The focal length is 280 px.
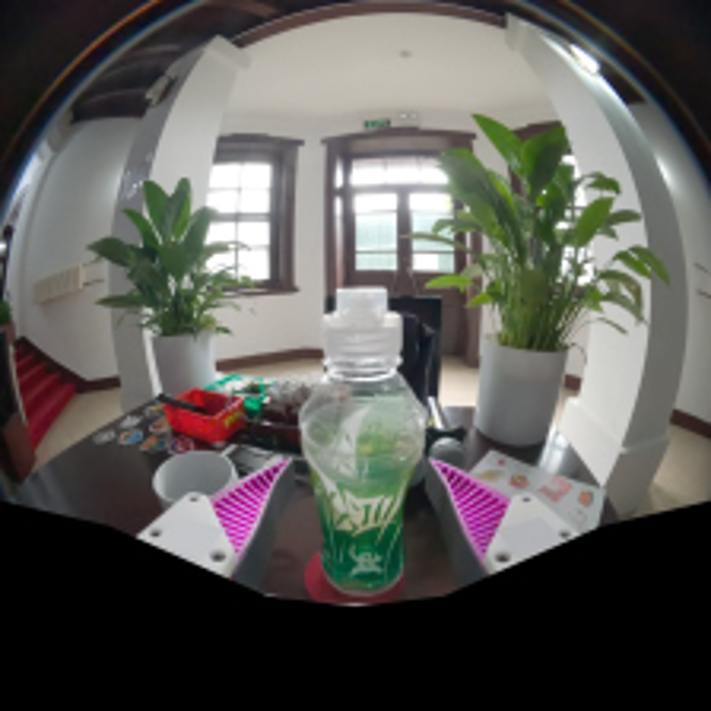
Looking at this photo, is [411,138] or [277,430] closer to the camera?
[277,430]

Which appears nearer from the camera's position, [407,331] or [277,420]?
[277,420]

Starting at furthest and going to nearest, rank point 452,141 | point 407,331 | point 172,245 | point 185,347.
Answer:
point 452,141 > point 407,331 > point 185,347 > point 172,245

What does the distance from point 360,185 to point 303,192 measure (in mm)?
754

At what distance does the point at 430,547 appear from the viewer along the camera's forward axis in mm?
216

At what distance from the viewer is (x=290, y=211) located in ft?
10.108

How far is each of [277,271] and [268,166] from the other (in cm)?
153.7

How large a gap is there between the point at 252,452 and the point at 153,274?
37.1 centimetres

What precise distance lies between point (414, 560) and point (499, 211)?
460mm

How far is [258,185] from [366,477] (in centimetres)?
389.5

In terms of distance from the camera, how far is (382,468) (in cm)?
12.2

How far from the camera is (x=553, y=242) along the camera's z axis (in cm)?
33.1

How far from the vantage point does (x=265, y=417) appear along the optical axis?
1.474ft

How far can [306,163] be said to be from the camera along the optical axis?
2.913 metres

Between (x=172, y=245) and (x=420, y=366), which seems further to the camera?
(x=420, y=366)

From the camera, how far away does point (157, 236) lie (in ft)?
1.571

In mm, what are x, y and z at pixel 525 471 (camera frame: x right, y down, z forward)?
(237, 165, 311)

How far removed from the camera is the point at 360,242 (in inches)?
134.77

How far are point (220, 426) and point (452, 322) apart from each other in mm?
3465

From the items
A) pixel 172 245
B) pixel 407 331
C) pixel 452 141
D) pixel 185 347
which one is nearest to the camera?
pixel 172 245

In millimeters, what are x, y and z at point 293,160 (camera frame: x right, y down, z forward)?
(-825, -2510, 2875)

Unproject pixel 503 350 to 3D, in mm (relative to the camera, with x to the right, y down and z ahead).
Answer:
(211, -5, 362)

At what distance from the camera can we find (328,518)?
0.475 feet
